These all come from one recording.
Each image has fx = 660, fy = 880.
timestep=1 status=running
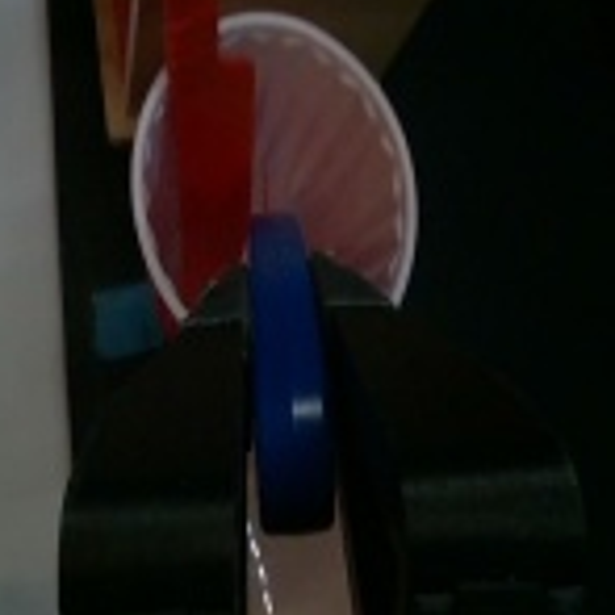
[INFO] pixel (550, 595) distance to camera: 3.0in.
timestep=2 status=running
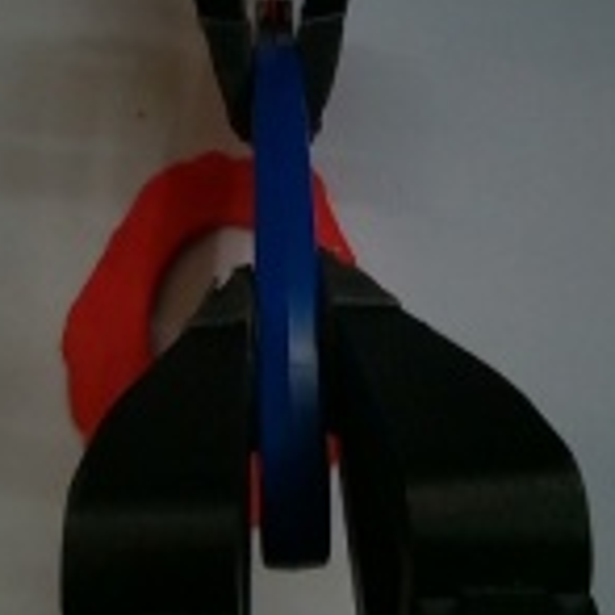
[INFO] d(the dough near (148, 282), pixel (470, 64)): 5.7in.
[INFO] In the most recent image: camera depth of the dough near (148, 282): 9.0in.
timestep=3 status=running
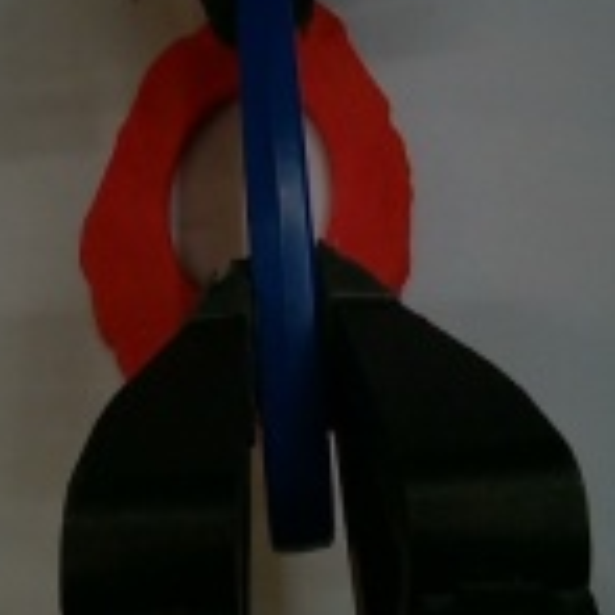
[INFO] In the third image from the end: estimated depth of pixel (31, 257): 10.8in.
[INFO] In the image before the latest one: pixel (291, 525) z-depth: 4.1in.
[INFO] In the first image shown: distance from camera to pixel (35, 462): 10.3in.
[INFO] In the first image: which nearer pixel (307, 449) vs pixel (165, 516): Pixel (165, 516).
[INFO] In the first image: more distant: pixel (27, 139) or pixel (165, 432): Pixel (27, 139).
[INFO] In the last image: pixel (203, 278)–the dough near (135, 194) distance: 1.2in.
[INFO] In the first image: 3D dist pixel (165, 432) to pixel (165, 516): 0.4in.
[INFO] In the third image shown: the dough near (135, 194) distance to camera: 8.2in.
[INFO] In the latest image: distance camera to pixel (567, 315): 8.0in.
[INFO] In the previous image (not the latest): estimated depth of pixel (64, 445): 8.7in.
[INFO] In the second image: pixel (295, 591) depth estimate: 8.5in.
